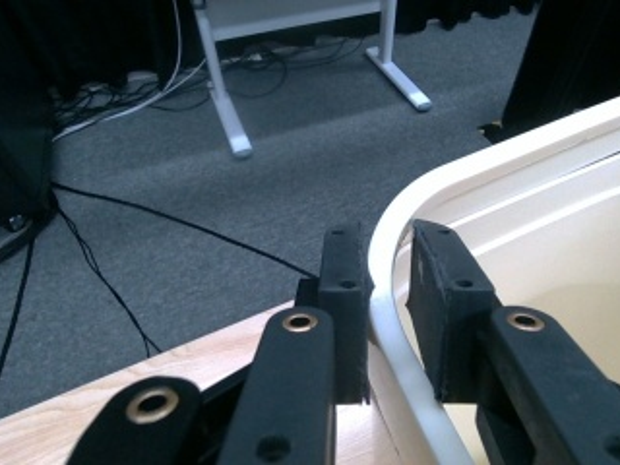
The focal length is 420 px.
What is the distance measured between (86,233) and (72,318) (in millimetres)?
299

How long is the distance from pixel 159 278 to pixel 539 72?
1.316m

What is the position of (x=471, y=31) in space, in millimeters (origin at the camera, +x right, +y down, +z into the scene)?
(826, -1024, 2074)

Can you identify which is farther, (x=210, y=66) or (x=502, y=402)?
(x=210, y=66)

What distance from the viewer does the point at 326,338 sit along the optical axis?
0.066 meters

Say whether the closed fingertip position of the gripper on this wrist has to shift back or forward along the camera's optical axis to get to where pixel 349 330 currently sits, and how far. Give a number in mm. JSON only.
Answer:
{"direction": "back", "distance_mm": 36}

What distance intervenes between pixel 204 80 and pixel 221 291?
1.032 m

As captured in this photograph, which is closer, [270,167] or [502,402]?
[502,402]

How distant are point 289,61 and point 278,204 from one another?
0.885 metres

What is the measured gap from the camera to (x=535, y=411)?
5.0cm

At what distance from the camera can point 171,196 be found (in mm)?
1434

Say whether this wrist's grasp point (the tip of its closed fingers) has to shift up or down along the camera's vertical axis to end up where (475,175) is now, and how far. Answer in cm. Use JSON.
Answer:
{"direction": "up", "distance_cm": 2.4}

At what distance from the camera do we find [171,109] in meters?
1.734

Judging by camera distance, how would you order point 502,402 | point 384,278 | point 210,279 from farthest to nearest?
point 210,279, point 384,278, point 502,402

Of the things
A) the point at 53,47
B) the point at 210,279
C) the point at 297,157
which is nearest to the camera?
the point at 210,279

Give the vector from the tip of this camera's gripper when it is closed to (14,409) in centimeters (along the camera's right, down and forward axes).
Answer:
(-69.7, 40.2, 91.3)

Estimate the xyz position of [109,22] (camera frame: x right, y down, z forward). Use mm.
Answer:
(-761, -803, 1668)

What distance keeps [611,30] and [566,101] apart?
0.218 meters

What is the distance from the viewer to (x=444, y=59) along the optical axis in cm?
191.2

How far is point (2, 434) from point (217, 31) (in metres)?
1.492

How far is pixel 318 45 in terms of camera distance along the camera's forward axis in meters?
2.009

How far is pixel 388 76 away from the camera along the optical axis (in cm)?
179.5

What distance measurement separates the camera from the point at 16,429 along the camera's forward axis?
1.294 ft

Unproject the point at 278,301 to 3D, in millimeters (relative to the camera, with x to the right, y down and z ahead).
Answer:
(-85, 188, 1163)

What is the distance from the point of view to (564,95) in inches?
48.69

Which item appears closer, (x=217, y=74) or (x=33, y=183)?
(x=33, y=183)

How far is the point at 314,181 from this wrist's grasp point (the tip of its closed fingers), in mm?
1343
